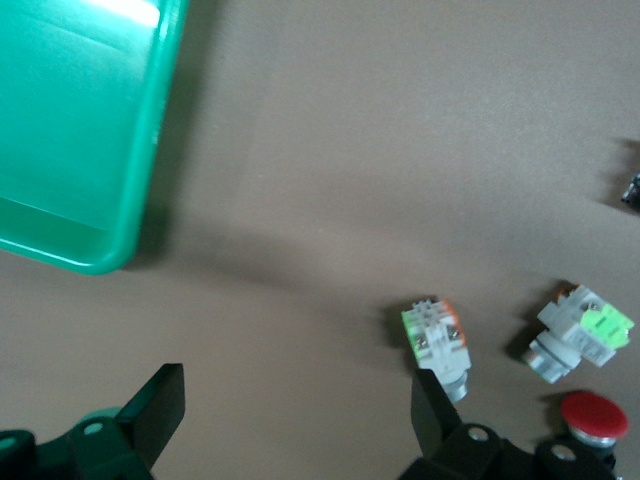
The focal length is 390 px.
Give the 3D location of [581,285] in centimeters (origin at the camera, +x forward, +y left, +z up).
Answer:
(25.7, -17.3, -2.8)

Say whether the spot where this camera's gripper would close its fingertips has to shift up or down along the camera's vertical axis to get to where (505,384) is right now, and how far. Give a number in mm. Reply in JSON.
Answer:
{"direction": "down", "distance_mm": 41}

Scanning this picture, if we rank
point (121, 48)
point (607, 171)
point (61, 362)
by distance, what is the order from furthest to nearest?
point (61, 362) → point (607, 171) → point (121, 48)

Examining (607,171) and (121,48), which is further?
(607,171)

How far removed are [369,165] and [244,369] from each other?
0.546ft

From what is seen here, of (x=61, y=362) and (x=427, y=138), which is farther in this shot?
(x=61, y=362)

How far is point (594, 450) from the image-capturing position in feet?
0.865

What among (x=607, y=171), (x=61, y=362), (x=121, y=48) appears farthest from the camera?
(x=61, y=362)

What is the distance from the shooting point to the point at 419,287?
10.11 inches

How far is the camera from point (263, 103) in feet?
0.718

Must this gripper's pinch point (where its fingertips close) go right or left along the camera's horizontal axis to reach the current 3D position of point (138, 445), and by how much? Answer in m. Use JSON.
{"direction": "left", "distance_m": 0.044}

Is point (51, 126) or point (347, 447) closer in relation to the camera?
point (51, 126)

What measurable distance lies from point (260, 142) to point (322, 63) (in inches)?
2.19

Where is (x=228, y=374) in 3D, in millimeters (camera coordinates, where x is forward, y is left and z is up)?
(278, 68, -94)

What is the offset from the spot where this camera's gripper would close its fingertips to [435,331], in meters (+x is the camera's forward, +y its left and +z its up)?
(0.064, -0.077, 0.011)

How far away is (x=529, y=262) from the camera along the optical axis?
25.1 cm

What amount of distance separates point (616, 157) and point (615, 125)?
0.062 feet

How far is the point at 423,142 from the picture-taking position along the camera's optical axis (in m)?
0.227

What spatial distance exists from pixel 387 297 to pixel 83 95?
21.8 centimetres

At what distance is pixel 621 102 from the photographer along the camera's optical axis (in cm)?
22.0

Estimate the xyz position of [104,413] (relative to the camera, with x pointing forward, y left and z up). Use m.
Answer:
(0.287, 0.163, -0.126)

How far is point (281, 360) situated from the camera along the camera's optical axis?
27.4 cm

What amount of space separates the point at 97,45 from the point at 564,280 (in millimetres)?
316

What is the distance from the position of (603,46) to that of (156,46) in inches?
9.29

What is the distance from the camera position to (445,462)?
0.089m

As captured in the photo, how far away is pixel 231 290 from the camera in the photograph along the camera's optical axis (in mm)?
257

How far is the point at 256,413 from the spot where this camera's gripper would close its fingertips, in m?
0.146
